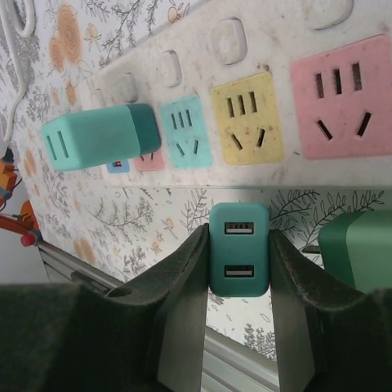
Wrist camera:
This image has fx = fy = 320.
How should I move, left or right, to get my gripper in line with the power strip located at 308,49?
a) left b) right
b
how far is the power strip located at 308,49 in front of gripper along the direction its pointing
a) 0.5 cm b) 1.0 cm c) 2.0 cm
c
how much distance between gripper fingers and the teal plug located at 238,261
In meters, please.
0.018 m.
